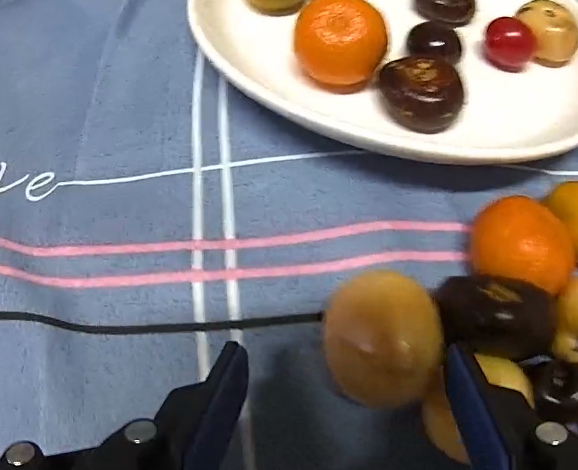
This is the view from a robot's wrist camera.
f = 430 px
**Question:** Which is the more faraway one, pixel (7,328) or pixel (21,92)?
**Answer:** Pixel (21,92).

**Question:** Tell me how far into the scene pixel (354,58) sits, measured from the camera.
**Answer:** About 18.1 cm.

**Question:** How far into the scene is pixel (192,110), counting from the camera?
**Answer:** About 20.4 cm.

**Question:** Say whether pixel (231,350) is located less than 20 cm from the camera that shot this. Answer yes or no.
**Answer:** Yes.

